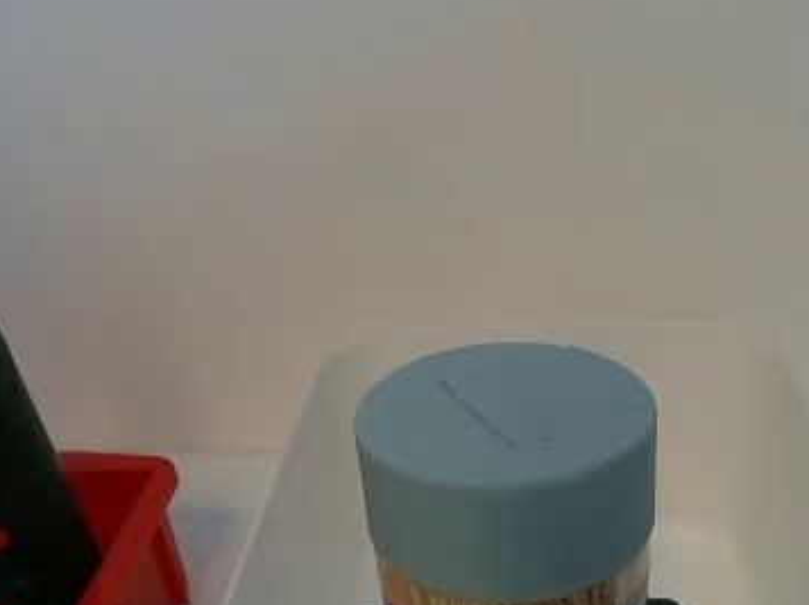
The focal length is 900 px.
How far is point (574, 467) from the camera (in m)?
0.116
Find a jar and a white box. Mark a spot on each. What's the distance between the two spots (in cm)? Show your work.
Jar: at (508, 454), depth ≈ 12.0 cm
White box: at (764, 556), depth ≈ 36.9 cm
Gap across the image ≈ 12.8 cm
Depth gap = 36.9 - 12.0 = 24.9 cm
Total distance = √(gap across the image² + depth gap²) = √(12.8² + 24.9²) = 28.0 cm
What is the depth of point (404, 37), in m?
0.379
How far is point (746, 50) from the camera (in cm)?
37.1
